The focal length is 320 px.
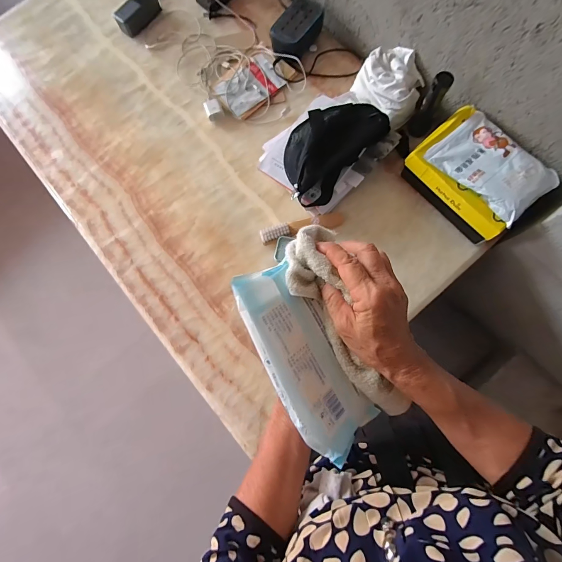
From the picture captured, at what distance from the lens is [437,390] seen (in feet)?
0.907

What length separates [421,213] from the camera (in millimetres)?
767

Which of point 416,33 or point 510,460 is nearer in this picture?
point 510,460

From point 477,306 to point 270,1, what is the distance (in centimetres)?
111.1

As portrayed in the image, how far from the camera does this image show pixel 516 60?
0.587m

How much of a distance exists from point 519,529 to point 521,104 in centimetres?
74.2

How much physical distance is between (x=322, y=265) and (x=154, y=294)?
0.587 metres

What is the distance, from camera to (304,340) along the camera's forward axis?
1.011ft

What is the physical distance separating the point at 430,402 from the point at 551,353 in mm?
887

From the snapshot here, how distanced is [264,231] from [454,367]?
1.169m

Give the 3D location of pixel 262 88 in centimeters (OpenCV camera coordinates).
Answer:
(-4.9, -51.7, 84.9)

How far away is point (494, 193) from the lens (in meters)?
0.634

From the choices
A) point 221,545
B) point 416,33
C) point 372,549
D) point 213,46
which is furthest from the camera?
point 213,46

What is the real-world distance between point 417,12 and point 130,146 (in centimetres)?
75.1

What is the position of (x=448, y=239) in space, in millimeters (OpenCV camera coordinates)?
(399, -98, 751)

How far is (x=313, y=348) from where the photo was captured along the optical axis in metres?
0.312

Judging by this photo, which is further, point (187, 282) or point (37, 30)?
point (37, 30)

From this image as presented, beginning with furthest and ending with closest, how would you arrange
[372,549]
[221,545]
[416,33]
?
[416,33] > [221,545] > [372,549]

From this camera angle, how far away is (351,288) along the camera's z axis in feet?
0.926

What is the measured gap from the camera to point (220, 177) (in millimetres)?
816

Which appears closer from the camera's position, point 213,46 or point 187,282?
point 187,282

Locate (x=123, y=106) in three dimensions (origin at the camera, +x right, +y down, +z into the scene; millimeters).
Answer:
(-439, -487, 881)

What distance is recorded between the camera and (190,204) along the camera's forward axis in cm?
80.5
